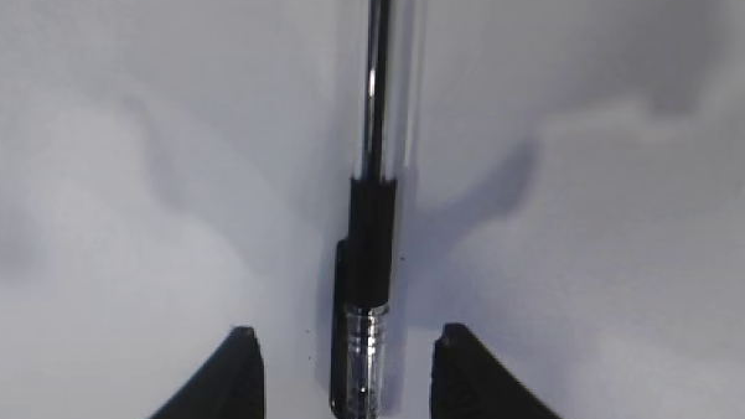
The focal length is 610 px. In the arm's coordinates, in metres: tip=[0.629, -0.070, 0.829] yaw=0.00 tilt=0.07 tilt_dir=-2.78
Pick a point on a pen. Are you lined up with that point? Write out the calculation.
Pen: at (371, 253)
Spot straight below the gripper: (349, 286)
Gap right in the image ≈ 0.005 m
Gap up in the image ≈ 0.008 m
Image right, in the arm's axes = (cos(yaw), sin(yaw)) = (cos(0.00), sin(0.00)) = (1.000, 0.000)
Image up, in the arm's axes = (-sin(yaw), cos(yaw)) = (0.000, 1.000)
Move = gap right × image right + gap up × image up = 0.005 × (1.000, 0.000) + 0.008 × (0.000, 1.000) = (0.005, 0.008) m
Target = tip + move = (0.629, -0.070) + (0.005, 0.008) = (0.634, -0.062) m
Distance to move = √(0.005² + 0.008²) = 0.009 m
Lined up (within 0.02 m)? 0.009 < 0.02, so yes
